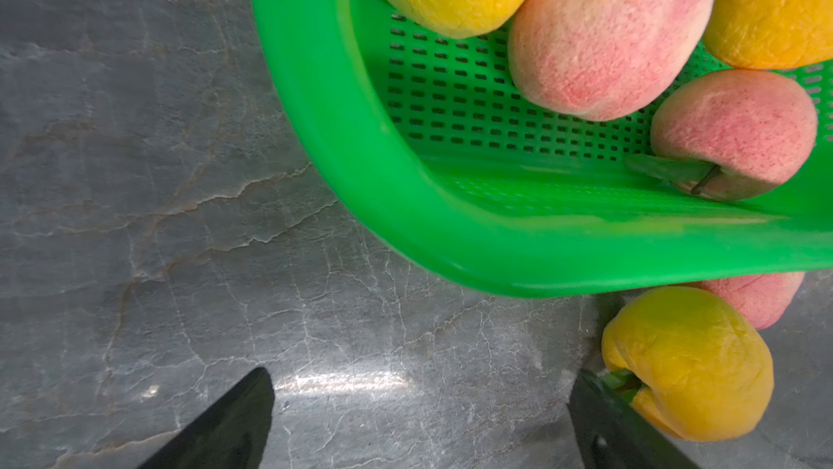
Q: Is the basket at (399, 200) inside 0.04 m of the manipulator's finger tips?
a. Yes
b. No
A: b
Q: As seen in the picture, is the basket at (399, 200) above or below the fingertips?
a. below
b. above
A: b
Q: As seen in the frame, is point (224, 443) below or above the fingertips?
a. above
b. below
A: b
